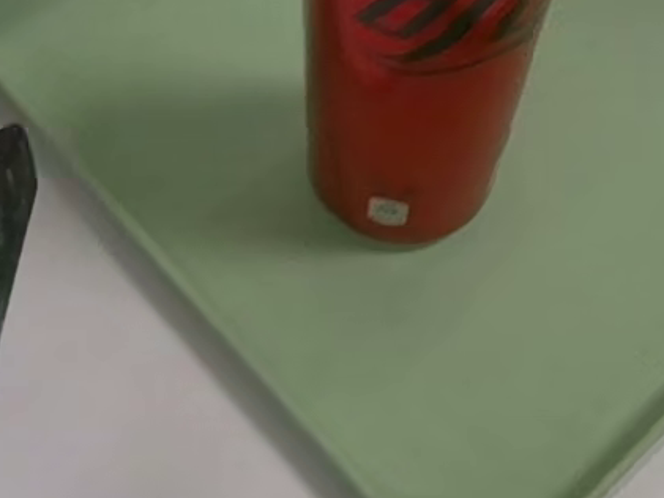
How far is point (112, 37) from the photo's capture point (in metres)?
0.327

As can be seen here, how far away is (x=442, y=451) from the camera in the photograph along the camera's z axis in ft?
0.899

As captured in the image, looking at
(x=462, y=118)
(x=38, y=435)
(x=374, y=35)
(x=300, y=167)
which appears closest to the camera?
(x=374, y=35)

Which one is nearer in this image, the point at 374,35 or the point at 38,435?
the point at 374,35

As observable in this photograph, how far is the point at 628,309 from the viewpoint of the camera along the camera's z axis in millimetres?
293

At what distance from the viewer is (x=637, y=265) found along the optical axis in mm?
299

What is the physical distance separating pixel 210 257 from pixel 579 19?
0.485 ft

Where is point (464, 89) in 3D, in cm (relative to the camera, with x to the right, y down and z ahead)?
(2.9, -3.5, 22.3)

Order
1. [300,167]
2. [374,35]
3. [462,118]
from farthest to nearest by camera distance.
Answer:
[300,167]
[462,118]
[374,35]

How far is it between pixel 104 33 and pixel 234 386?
12.6 cm

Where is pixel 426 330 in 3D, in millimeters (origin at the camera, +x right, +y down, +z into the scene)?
(27, 23, 288)

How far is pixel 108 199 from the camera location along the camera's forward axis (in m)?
0.292

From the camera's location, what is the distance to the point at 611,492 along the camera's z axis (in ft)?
0.887

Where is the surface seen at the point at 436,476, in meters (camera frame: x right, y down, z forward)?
(0.027, 0.060, 0.271)

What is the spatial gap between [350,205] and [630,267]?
85 millimetres

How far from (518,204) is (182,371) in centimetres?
11.1

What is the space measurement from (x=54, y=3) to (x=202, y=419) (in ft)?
0.491

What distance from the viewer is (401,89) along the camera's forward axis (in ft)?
0.726

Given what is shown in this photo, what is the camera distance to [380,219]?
11.10 inches

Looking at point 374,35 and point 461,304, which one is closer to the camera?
point 374,35

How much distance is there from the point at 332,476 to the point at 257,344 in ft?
0.137

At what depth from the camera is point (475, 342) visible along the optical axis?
28.7cm

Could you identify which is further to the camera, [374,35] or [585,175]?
[585,175]
